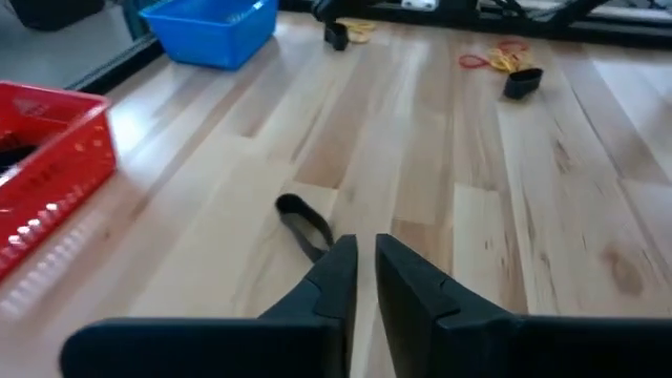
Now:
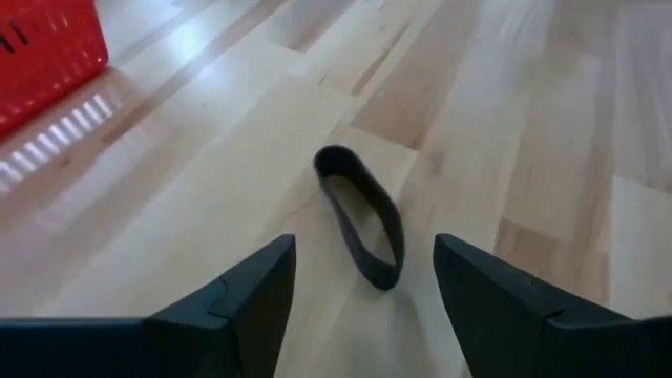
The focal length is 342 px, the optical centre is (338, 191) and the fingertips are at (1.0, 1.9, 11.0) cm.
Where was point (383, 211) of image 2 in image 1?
[322, 227]
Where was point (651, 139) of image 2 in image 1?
[475, 158]
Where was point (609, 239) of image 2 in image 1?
[452, 219]
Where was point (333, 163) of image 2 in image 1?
[287, 205]
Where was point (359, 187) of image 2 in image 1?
[306, 217]
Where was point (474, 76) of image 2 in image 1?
[369, 137]
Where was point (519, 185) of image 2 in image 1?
[401, 198]
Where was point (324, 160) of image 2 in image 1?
[282, 203]
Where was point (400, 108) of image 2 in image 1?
[323, 165]
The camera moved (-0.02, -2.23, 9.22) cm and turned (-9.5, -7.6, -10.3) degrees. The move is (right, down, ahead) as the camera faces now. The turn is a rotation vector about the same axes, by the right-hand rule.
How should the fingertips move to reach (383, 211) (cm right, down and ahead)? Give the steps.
Match in image 1: (322, 227)
Lens distortion: small
Corrected for the turn = (322, 227) rotated by (9.5, 7.6, 10.3) degrees = (366, 171)
Disparity in y = 171 − 211 = -40 px
Pixels from centre = 171 − 191 = -20 px
Depth = (focal length × move down − pixels from centre × move ahead) ÷ disparity = (342 × (-2.23) − (-20) × 9.22) ÷ (-40) = (-762.66 − (-184.4)) ÷ (-40) = -578.26 ÷ (-40) = 14.5 cm
Right of the camera = (x − centre x) × depth ÷ focal length = (383 − 338) × 14.5 ÷ 342 = 1.9 cm
Down from the camera = (y − centre y) × depth ÷ focal length = (211 − 191) × 14.5 ÷ 342 = 0.8 cm
Offset = (right, down, depth) − fingertips = (1.9, 0.8, 14.5) − (1.0, 1.9, 11.0) = (0.9, -1.1, 3.5) cm
Between the fingers? no
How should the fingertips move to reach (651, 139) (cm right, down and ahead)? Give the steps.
Match in image 1: (475, 158)
Lens distortion: small
Corrected for the turn = (475, 158) rotated by (9.5, 7.6, 10.3) degrees = (545, 127)
Disparity in x = 545 − 651 = -106 px
Pixels from centre = 545 − 338 = 207 px
Depth = (focal length × move right − pixels from centre × move ahead) ÷ disparity = (342 × (-0.02) − 207 × 9.22) ÷ (-106) = (-6.84 − 1908.54) ÷ (-106) = -1915.38 ÷ (-106) = 18.1 cm
Right of the camera ≈ 16.9 cm
Down from the camera ≈ -2.8 cm
Offset = (right, down, depth) − fingertips = (16.9, -2.8, 18.1) − (1.0, 1.9, 11.0) = (15.9, -4.7, 7.1) cm
Between the fingers? no
